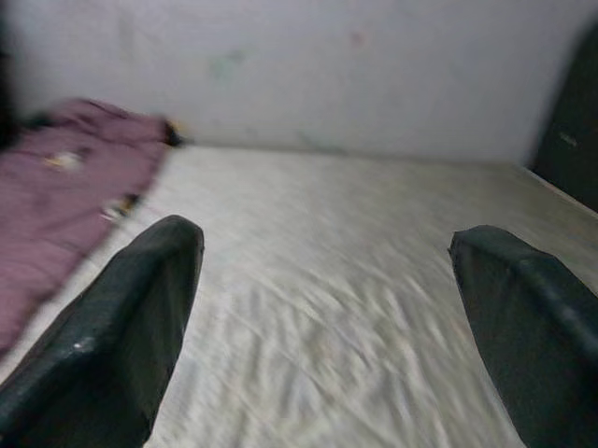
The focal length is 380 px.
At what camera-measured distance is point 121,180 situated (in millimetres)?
968

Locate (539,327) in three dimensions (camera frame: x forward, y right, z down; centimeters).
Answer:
(6.7, 4.3, 1.9)

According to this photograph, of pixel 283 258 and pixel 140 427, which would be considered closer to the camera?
pixel 140 427

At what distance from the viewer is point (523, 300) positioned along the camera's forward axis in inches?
2.80

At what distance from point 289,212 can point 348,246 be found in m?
0.19

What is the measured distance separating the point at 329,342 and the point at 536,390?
55.2cm

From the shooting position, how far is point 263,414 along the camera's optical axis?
0.48 meters

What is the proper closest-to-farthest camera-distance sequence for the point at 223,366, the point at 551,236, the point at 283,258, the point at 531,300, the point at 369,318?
the point at 531,300, the point at 223,366, the point at 369,318, the point at 283,258, the point at 551,236

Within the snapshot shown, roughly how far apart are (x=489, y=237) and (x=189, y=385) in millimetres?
514

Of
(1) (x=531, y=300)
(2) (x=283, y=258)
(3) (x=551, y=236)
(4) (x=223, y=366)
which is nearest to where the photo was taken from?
(1) (x=531, y=300)

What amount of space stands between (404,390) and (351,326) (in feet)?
0.44

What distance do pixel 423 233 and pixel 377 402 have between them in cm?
50.1

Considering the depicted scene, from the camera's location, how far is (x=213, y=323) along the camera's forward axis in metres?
0.61

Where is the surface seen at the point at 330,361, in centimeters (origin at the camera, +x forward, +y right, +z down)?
(56.3, 4.6, 21.0)

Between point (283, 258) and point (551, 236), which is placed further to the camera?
point (551, 236)

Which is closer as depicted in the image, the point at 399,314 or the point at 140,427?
the point at 140,427

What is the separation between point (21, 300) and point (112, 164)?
1.762 feet

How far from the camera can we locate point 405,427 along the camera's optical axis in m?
0.48

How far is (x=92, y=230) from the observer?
78.3 cm

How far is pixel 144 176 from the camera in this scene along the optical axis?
1010mm

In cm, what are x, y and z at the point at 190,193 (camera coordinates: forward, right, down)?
(100.6, -29.0, -7.1)

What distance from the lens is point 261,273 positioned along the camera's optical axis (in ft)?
2.41

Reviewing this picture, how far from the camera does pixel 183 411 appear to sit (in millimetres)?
479
